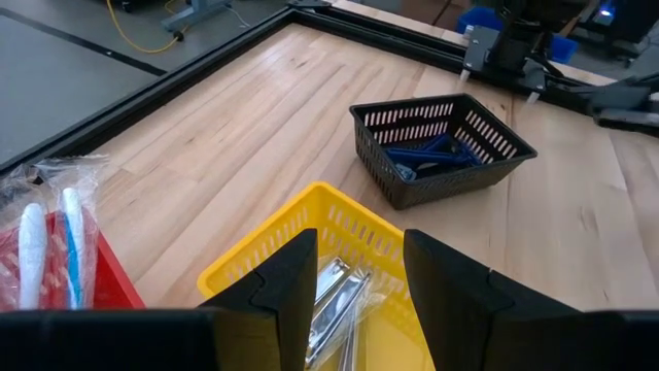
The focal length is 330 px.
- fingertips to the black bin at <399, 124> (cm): 27.5
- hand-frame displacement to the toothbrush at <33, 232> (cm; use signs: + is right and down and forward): -17.3, 2.8, 6.4
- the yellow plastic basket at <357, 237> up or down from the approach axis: down
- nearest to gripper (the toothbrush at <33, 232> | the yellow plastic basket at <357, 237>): yellow plastic basket
